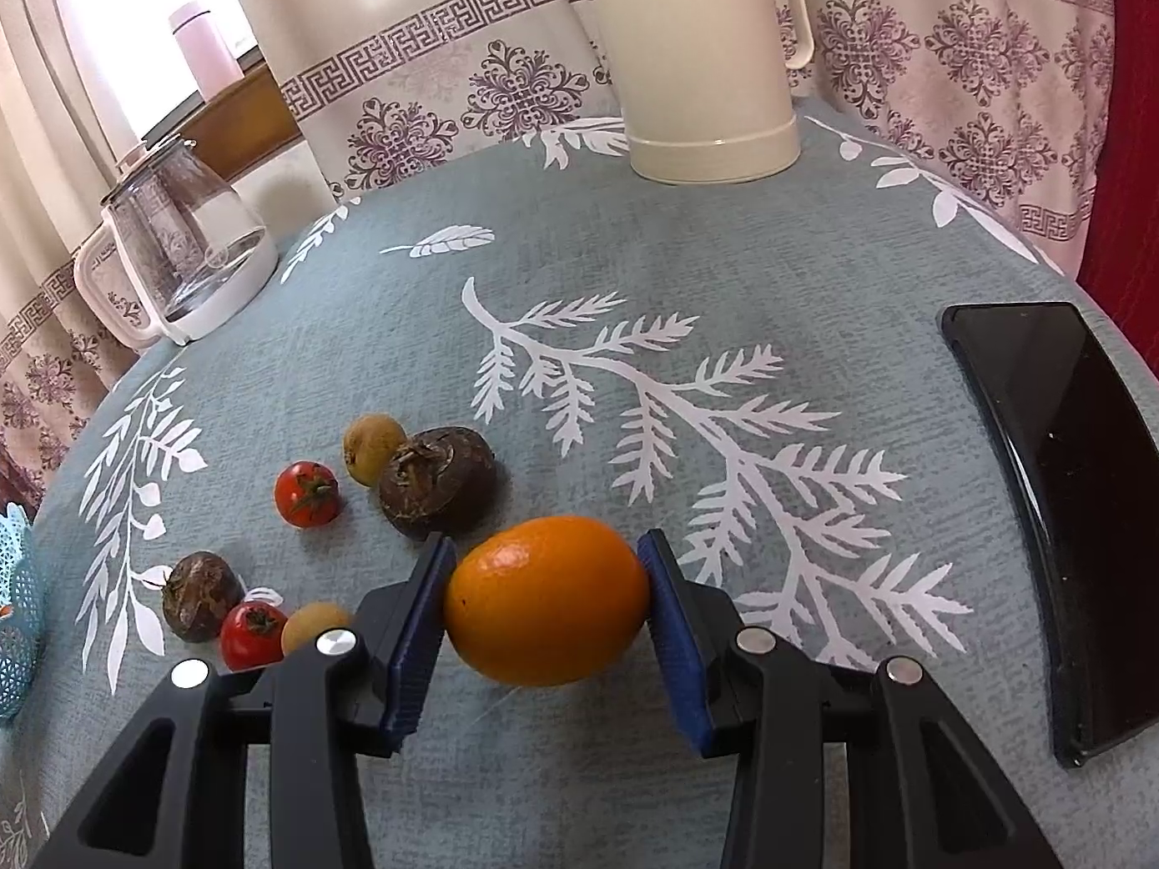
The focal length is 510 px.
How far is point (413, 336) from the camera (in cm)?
25.7
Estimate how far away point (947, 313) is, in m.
0.149
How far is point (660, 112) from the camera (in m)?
0.273
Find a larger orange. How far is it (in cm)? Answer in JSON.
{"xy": [548, 601], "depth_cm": 9.3}
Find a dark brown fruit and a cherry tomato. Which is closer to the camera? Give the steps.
Dark brown fruit: at (436, 485), depth ≈ 15.6 cm
Cherry tomato: at (307, 500), depth ≈ 17.8 cm
Depths: 15.6 < 17.8
Closer: dark brown fruit
